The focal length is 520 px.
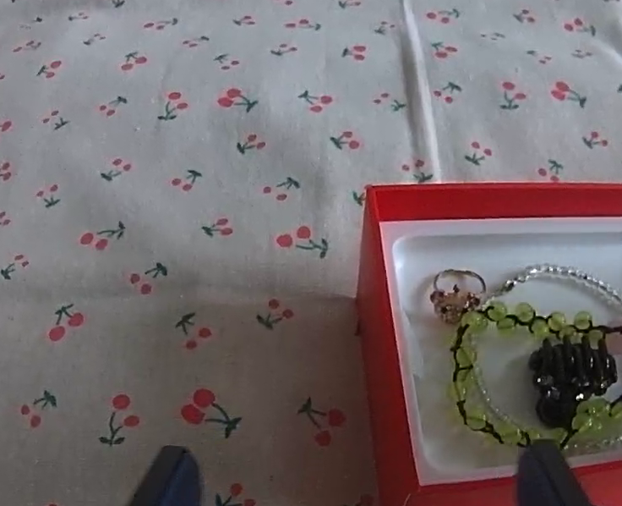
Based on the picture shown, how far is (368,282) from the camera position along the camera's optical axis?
190 mm

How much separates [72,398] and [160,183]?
0.334 ft

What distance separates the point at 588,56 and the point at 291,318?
0.22 m

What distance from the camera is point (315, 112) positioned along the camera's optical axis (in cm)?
27.8

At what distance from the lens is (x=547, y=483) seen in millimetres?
92

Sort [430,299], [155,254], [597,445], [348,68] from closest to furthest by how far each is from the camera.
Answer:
[597,445]
[430,299]
[155,254]
[348,68]

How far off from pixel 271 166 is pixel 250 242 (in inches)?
1.65

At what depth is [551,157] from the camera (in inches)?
10.43

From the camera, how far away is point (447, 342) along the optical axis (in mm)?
169

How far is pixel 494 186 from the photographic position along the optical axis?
0.18m

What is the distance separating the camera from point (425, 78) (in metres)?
0.29

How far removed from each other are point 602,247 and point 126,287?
17.0 cm

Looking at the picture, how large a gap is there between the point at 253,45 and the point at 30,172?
13.0cm

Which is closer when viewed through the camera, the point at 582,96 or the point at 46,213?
the point at 46,213

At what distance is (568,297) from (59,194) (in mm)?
209

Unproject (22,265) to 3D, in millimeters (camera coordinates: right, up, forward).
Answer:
(-117, -4, 233)

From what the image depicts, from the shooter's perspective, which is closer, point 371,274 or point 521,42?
point 371,274

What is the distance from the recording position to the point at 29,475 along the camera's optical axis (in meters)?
0.18

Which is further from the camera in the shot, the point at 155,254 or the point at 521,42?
the point at 521,42

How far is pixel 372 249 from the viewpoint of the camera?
7.15 inches

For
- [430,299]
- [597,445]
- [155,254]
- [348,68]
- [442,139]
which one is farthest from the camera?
[348,68]

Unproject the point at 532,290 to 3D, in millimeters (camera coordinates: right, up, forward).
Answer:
(69, -11, 185)

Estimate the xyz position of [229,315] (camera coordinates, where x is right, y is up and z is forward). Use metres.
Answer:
(-0.029, -0.022, 0.216)
